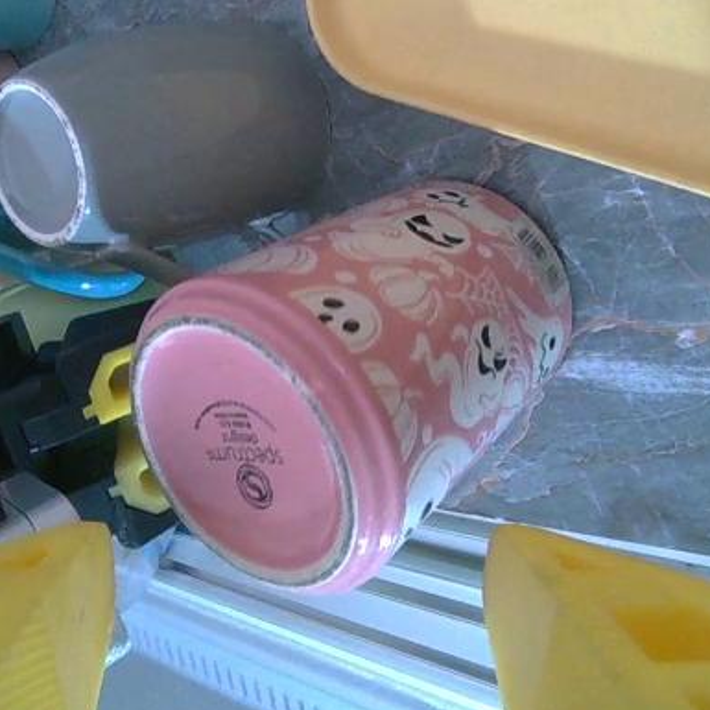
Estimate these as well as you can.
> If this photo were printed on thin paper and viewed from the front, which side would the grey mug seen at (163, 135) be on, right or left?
left
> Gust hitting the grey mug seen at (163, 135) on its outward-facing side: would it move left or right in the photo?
right
